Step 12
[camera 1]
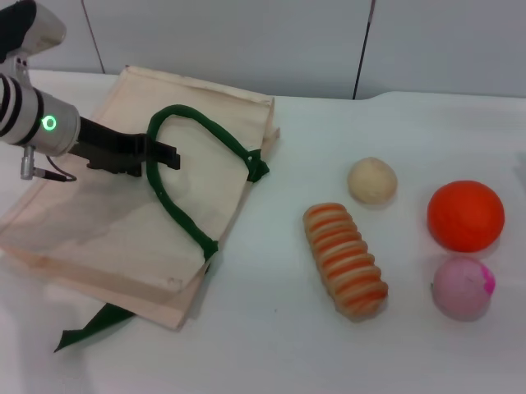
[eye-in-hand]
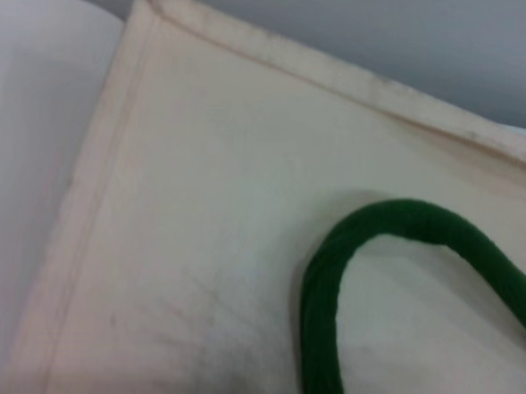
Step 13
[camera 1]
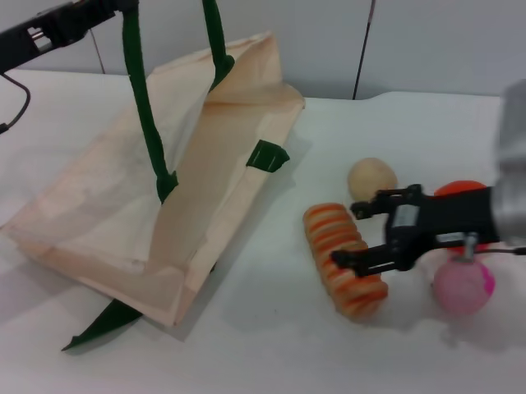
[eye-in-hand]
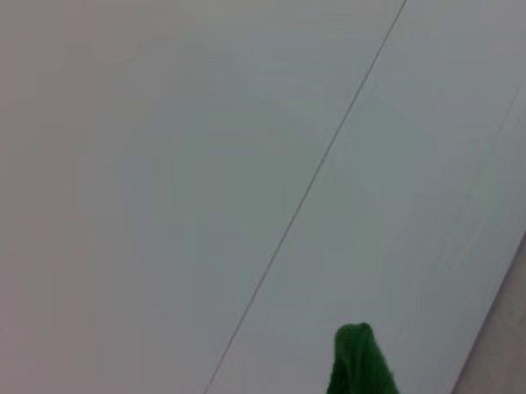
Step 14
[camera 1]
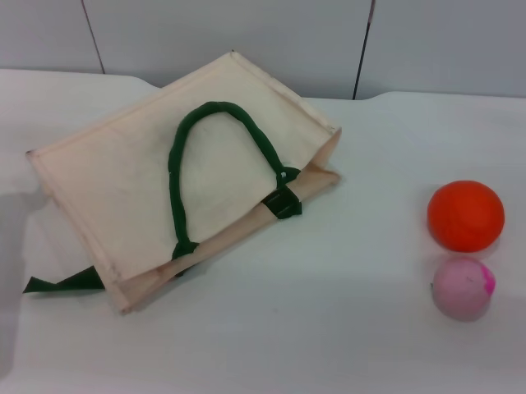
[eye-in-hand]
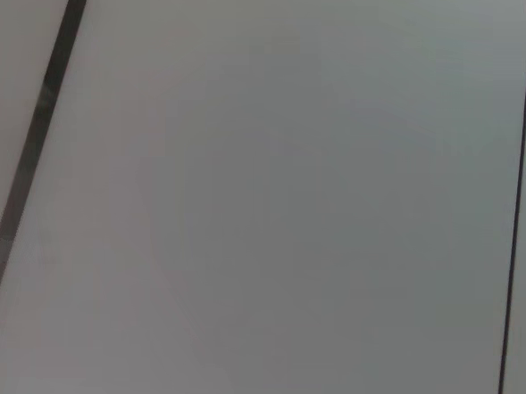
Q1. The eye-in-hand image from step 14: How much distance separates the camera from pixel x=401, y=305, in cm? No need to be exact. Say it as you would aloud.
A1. thirty-seven centimetres

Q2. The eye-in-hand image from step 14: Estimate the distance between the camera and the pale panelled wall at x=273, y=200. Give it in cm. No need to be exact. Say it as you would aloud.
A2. thirty-nine centimetres

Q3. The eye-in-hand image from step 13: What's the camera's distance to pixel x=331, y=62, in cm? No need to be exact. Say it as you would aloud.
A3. forty-six centimetres

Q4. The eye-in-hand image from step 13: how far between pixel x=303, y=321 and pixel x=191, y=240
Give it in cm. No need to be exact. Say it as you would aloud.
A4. twenty-one centimetres

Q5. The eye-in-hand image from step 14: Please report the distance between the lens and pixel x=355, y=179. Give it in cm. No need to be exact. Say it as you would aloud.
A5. thirty-nine centimetres

